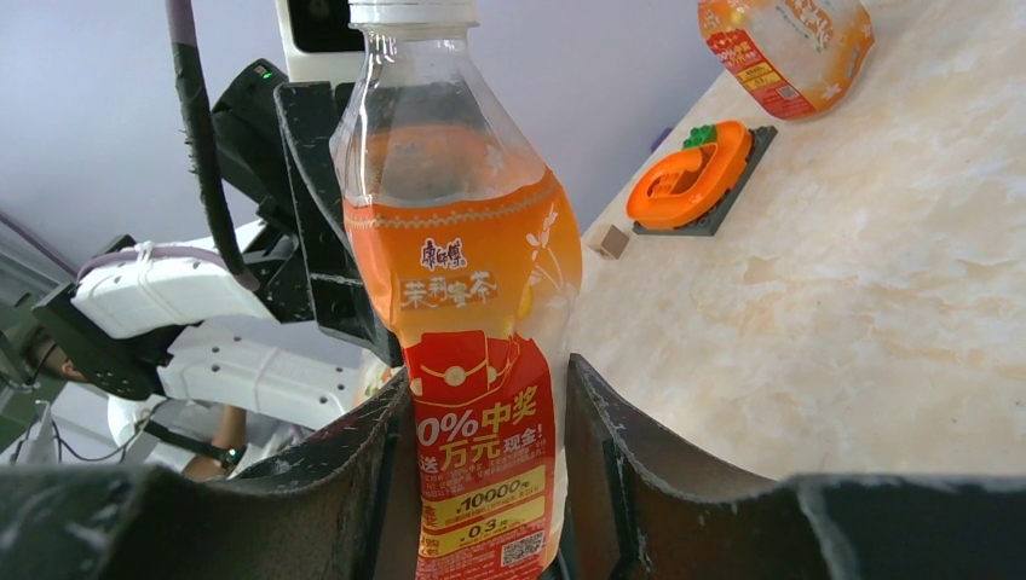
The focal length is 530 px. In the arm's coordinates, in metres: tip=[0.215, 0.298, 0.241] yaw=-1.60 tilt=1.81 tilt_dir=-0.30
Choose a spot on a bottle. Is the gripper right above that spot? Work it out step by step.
Bottle: pixel (461, 226)
Spot straight below the gripper: below the picture
Offset right in the picture ≈ 0.029 m
Offset up in the picture ≈ -0.012 m, after correcting for the viewing angle (in raw pixels, the point is above the landing spot)
Picture right, in the arm's axes = (cos(yaw), sin(yaw)) = (cos(-1.60), sin(-1.60)) = (-0.029, -1.000)
Picture up, in the arm's axes = (-sin(yaw), cos(yaw)) = (1.000, -0.029)
Move = offset right × picture right + offset up × picture up = 0.029 × (-0.029, -1.000) + (-0.012) × (1.000, -0.029) = (-0.013, -0.029) m
Target = tip + move = (0.215, 0.298) + (-0.013, -0.029) = (0.202, 0.269) m
Length of the move = √((-0.013)² + (-0.029)²) = 0.032 m
Lined up (within 0.02 m)? 0.032 ≥ 0.02, so no
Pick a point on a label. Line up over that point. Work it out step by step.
Label: pixel (785, 103)
Spot straight below the gripper: below the picture
Offset right in the picture ≈ 0.181 m
Offset up in the picture ≈ 0.368 m
Picture right, in the arm's axes = (cos(yaw), sin(yaw)) = (cos(-1.60), sin(-1.60)) = (-0.029, -1.000)
Picture up, in the arm's axes = (-sin(yaw), cos(yaw)) = (1.000, -0.029)
Move = offset right × picture right + offset up × picture up = 0.181 × (-0.029, -1.000) + 0.368 × (1.000, -0.029) = (0.363, -0.192) m
Target = tip + move = (0.215, 0.298) + (0.363, -0.192) = (0.578, 0.106) m
Length of the move = √(0.363² + (-0.192)²) = 0.411 m
Already lined up (within 0.02 m)? 0.411 ≥ 0.02, so no
